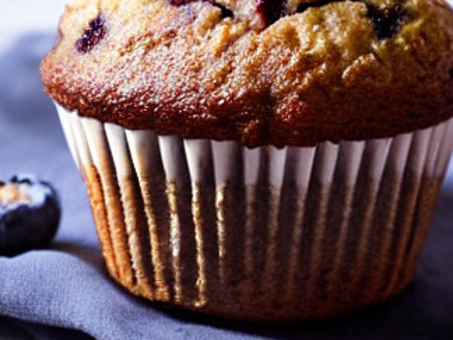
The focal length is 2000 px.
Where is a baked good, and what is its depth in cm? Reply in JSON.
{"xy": [263, 115], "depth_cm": 32.3}
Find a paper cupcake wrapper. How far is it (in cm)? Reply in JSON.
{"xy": [259, 218], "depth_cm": 33.4}
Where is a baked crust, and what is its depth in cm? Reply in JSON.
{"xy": [263, 39], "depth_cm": 32.8}
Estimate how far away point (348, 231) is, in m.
0.34
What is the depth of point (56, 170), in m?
0.40
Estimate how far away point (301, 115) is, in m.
0.32
